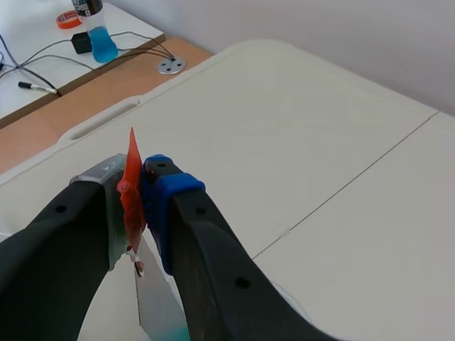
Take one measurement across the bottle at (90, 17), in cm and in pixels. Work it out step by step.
Real span ≈ 5.6 cm
Edges: (82, 21), (103, 13)
Span in the image = sqrt((103 - 82)^2 + (21 - 13)^2) = 22 px
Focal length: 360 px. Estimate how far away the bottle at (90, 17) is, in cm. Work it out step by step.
Depth = focal length * real span / span in the image = 360 * 5.6 / 22 = 91.6 cm
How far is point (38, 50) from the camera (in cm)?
109.3
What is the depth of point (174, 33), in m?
1.03
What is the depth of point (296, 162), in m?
0.38
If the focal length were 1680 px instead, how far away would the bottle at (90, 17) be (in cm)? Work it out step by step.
Depth = focal length * real span / span in the image = 1680 * 5.6 / 22 = 427.6 cm
